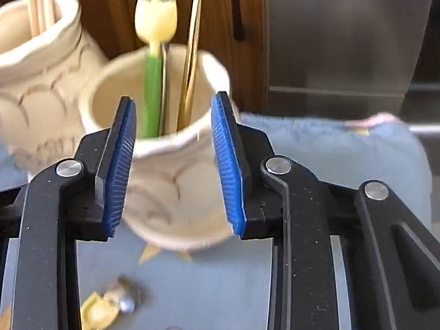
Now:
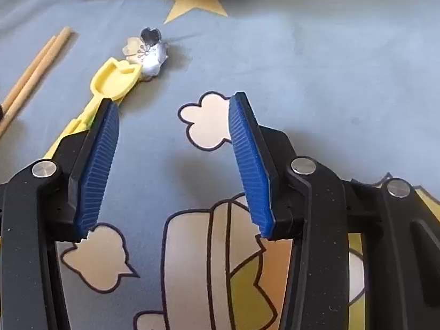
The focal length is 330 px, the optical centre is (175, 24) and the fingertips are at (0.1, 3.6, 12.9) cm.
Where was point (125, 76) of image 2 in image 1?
[106, 309]
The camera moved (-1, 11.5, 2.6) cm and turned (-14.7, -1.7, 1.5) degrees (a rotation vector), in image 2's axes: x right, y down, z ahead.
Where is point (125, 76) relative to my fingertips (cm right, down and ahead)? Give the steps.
Same point in image 1: (106, 309)
Lens distortion: too large to triangulate
Depth ≈ 16.5 cm
Right of the camera = (x − centre x) × depth ÷ focal length = (125 − 175) × 16.5 ÷ 330 = -2.5 cm
Down from the camera = (y − centre y) × depth ÷ focal length = (76 − 24) × 16.5 ÷ 330 = 2.6 cm
From the fingertips = (right, down, depth) − fingertips = (-2.5, 2.6, 16.5) − (0.1, 3.6, 12.9) = (-2.6, -1.0, 3.6) cm
Between the fingers? no
